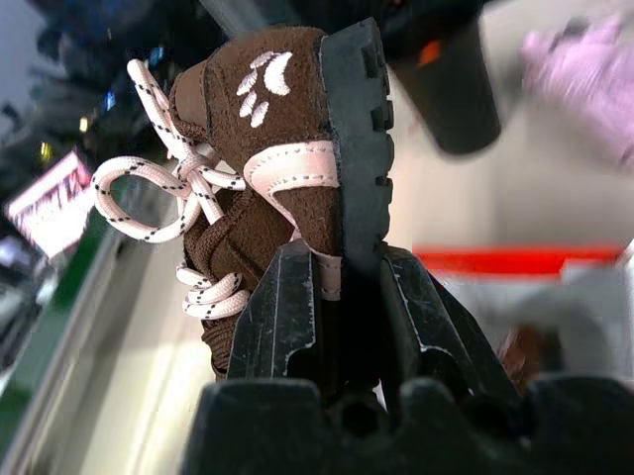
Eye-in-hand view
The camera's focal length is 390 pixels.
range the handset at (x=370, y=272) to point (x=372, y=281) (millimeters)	No handset in this image
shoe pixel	(x=297, y=187)
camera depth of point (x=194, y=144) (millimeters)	119
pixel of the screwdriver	Not in frame
